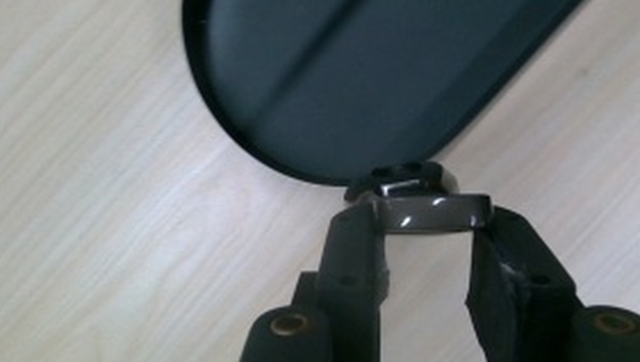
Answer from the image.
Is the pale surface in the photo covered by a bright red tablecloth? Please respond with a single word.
No

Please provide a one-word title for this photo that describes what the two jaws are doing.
Gripping

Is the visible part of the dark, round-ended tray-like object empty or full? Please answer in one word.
Empty

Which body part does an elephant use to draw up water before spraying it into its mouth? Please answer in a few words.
Its trunk

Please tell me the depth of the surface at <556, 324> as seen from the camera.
7.2 cm.

